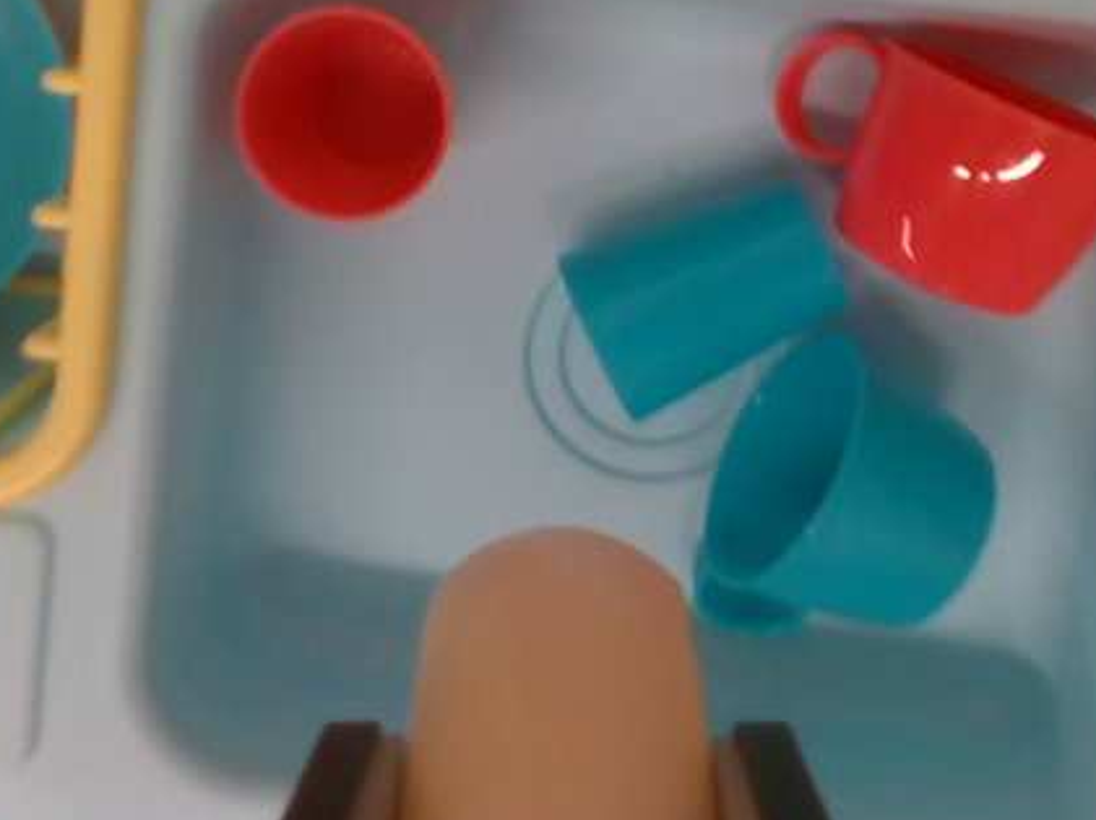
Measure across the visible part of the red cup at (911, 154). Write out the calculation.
True size ≈ 7.3 cm
Endpoints: (780, 89), (1090, 244)
Apparent size = sqrt((1090 - 780)^2 + (244 - 89)^2) = 347 px
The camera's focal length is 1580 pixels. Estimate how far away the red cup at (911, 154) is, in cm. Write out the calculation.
Depth = focal length * true size / apparent size = 1580 * 7.3 / 347 = 33.2 cm
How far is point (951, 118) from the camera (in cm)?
31.0
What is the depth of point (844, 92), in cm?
35.2
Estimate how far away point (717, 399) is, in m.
0.362
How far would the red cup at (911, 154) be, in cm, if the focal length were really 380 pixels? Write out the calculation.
Depth = focal length * true size / apparent size = 380 * 7.3 / 347 = 8.0 cm
